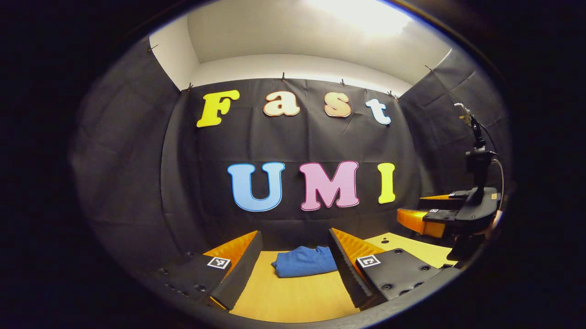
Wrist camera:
1. How far is the spot at <371, 230> from where the picture was taken in centimeters? Just the number.
75.2
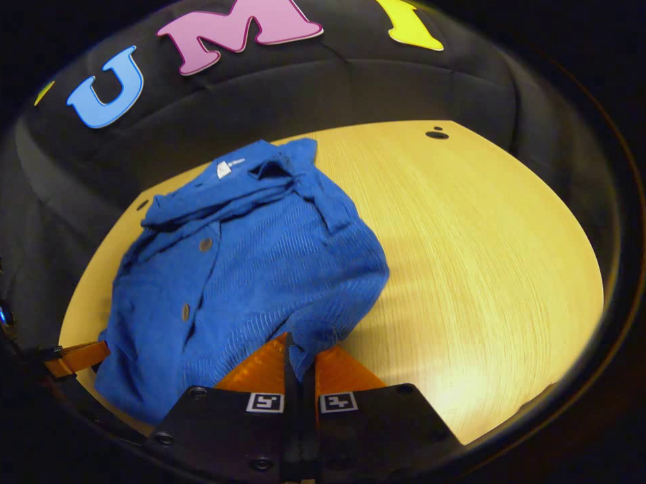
2. How far is the spot at <195, 150> from where the picture was taken in centimeters? Just the number.
50.5
